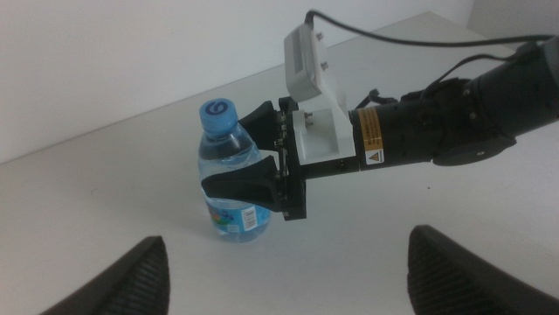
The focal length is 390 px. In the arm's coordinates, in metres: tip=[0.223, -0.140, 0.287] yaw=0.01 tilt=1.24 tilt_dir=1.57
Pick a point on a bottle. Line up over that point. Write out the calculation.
Bottle: pixel (224, 154)
Going straight down, the gripper lands: below the picture
Offset right in the picture ≈ -0.052 m
Offset up in the picture ≈ 0.193 m
Picture right, in the arm's axes = (cos(yaw), sin(yaw)) = (cos(0.01), sin(0.01)) = (1.000, 0.010)
Picture up, in the arm's axes = (-sin(yaw), cos(yaw)) = (-0.010, 1.000)
Move = offset right · picture right + offset up · picture up = -0.052 · (1.000, 0.010) + 0.193 · (-0.010, 1.000) = (-0.054, 0.192) m
Goal = tip + move = (0.223, -0.140) + (-0.054, 0.192) = (0.169, 0.052) m
Length of the move = √((-0.054)² + 0.192²) = 0.199 m
Lined up to begin with (within 0.02 m)? 0.199 ≥ 0.02, so no
